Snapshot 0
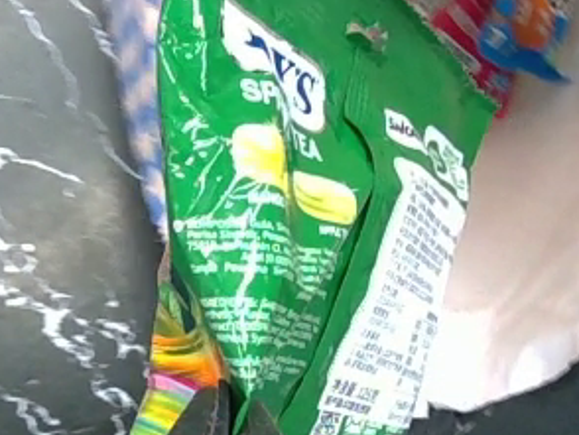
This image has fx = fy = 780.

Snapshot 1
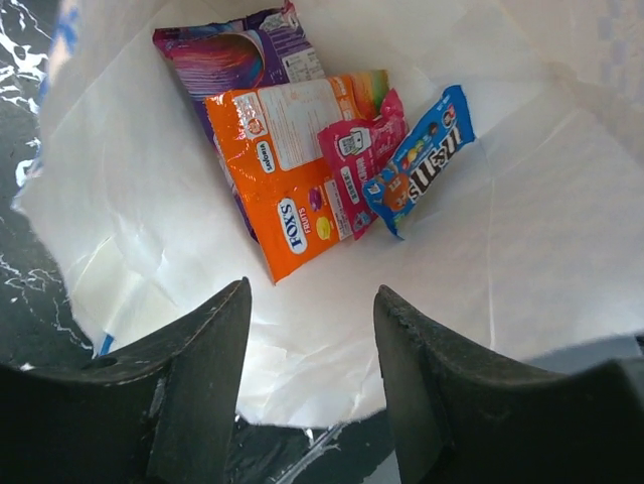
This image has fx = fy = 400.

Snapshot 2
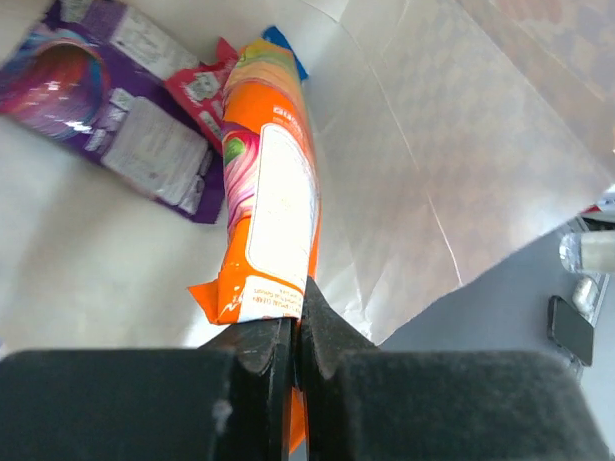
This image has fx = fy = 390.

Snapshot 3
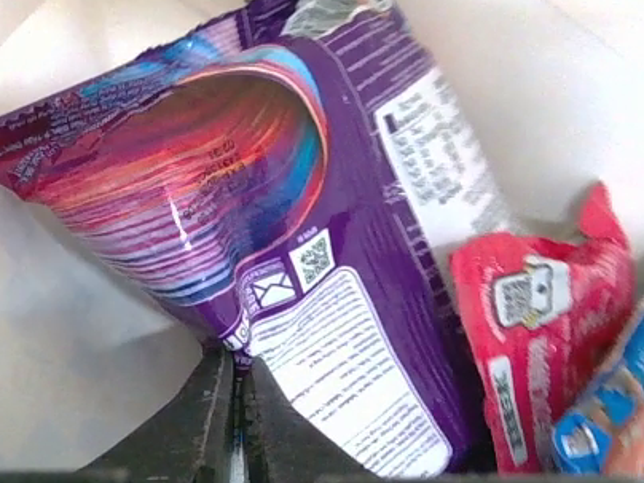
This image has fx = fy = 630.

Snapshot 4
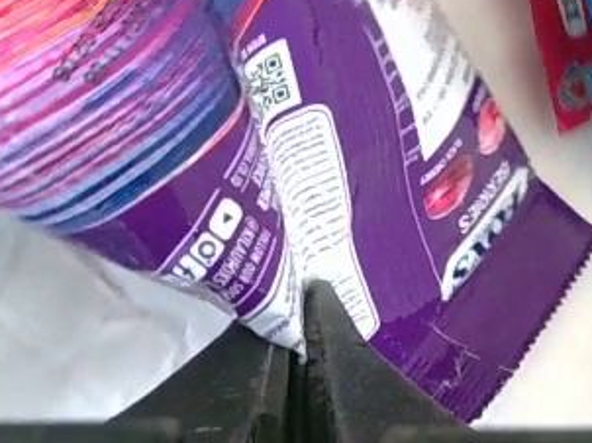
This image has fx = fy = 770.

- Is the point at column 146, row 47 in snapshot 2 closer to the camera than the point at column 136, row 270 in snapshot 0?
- Yes
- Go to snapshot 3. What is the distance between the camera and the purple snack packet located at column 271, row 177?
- 14.4 cm
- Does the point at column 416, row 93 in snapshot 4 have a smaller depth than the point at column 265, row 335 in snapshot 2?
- No
